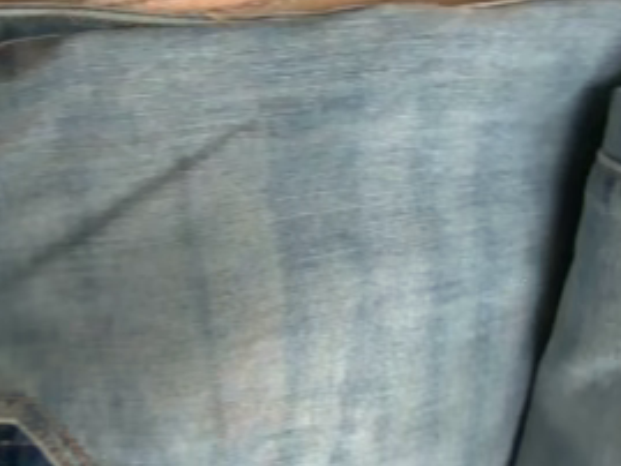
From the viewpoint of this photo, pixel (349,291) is 22.0 cm away.
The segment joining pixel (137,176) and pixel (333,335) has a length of 7.6 cm.
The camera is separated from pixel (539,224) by 24.0 cm.
